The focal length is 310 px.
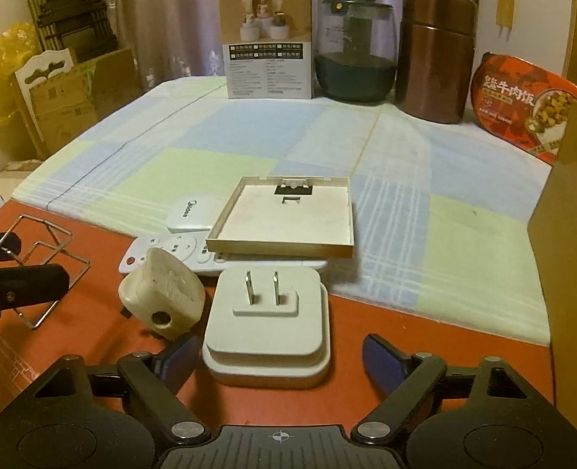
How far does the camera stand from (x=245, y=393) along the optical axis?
143 mm

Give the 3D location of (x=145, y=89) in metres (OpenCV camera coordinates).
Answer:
(-0.798, -0.842, 1.545)

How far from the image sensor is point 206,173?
0.977 feet

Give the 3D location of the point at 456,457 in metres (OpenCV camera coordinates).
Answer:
(0.032, 0.040, 0.042)

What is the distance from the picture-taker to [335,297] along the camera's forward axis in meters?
0.186

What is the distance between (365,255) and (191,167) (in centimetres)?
19.8

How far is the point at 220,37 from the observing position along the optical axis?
1.305ft

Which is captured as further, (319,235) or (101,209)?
(101,209)

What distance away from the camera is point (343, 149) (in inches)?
12.76

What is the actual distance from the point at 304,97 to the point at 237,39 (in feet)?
0.442

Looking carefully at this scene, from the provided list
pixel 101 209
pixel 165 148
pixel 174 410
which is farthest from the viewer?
pixel 165 148

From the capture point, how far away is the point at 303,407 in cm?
13.7

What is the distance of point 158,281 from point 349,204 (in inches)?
5.36

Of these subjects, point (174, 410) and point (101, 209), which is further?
point (101, 209)

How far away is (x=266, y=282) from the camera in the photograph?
16.0cm

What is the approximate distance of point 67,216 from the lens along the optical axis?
264 millimetres

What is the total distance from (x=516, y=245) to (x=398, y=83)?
1.019ft

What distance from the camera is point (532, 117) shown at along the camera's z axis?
32.5 centimetres

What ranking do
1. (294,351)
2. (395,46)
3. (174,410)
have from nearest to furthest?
(174,410)
(294,351)
(395,46)

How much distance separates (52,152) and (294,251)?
4.394 ft

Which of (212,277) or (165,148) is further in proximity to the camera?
(165,148)

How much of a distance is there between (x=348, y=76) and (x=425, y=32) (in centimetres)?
13.1

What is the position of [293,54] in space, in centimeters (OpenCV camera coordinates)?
(0.8, -26.0, 40.6)
